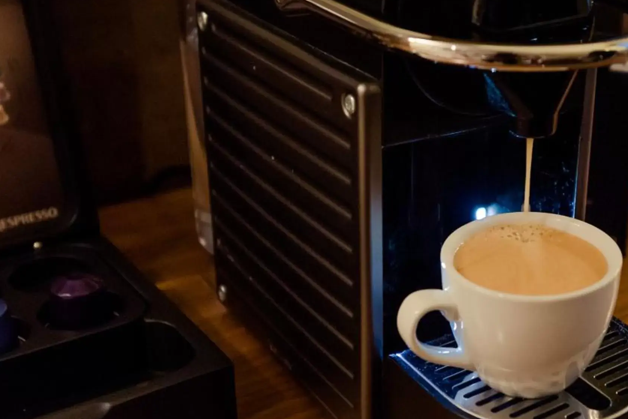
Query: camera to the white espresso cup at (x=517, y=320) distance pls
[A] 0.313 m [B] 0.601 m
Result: [B]
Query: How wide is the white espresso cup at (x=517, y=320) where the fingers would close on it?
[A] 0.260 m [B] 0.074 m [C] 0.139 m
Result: [B]
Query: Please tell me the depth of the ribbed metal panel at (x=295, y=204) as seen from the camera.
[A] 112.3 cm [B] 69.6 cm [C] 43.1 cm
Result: [B]
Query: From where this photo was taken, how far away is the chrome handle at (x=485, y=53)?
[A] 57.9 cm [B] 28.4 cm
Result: [A]
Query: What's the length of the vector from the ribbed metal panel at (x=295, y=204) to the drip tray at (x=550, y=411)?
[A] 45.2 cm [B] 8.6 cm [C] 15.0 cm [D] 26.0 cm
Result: [C]
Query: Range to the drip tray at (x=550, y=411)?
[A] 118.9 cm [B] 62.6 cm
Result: [B]
